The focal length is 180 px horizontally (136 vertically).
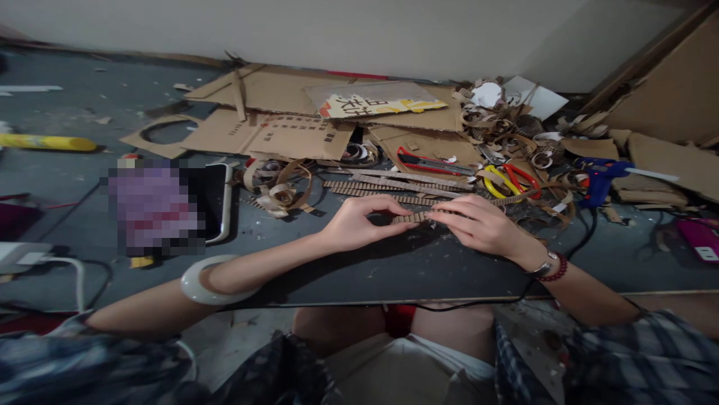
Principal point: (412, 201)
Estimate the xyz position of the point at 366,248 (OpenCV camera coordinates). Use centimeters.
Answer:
(-6.5, 8.9, 25.3)

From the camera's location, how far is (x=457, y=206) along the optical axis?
0.659 ft

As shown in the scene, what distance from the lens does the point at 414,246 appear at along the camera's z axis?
0.262m

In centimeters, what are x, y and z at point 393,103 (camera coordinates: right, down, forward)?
(-3.8, -25.9, 35.5)

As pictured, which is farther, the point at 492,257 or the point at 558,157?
the point at 558,157

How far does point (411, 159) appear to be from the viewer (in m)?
0.302

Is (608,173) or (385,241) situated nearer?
(385,241)

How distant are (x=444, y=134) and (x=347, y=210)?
292 mm

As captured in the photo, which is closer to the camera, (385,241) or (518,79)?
(385,241)

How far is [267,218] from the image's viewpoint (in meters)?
0.260

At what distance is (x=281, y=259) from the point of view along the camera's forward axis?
185 mm

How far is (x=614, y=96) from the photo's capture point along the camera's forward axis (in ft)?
1.346

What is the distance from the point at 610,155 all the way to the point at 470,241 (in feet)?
1.412

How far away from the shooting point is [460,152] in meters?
0.351

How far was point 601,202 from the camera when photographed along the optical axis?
315 mm

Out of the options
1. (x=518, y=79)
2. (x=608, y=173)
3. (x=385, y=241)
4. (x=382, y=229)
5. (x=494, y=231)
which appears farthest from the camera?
(x=518, y=79)

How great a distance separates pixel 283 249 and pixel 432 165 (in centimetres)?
26.3

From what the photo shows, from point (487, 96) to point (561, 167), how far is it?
0.257 metres

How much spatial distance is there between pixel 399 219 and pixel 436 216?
0.159ft

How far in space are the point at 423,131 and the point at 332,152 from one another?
181 millimetres

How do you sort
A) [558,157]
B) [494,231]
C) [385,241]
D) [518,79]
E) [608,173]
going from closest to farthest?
[494,231]
[385,241]
[608,173]
[558,157]
[518,79]

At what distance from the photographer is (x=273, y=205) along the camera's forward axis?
9.49 inches

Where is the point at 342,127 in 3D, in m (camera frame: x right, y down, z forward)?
(-0.128, -0.182, 0.327)
